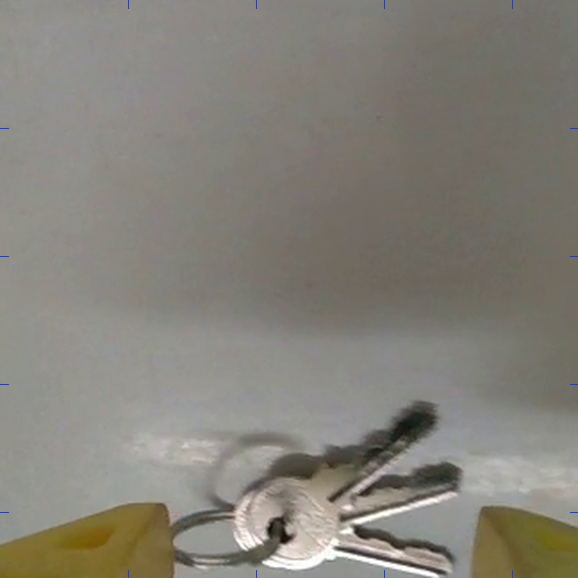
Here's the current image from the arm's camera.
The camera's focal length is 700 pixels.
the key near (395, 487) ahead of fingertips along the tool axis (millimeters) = 24
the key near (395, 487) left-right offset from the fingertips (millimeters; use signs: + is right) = +12
